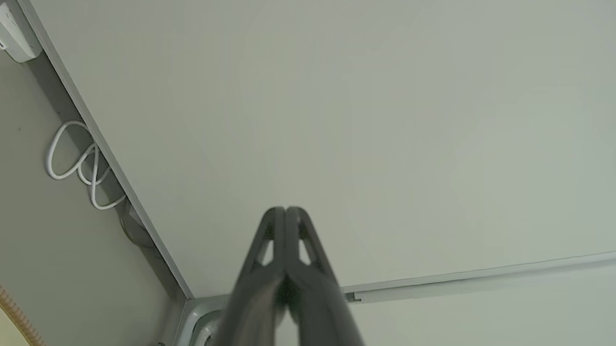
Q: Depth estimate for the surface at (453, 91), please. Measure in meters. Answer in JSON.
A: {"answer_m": 0.63}
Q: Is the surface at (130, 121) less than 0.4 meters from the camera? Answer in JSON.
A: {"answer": false}
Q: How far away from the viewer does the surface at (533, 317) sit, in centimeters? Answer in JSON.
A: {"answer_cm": 92}
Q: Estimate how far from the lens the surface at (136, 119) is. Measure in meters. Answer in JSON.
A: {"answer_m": 0.66}
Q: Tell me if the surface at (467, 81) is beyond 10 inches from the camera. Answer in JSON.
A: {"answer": true}
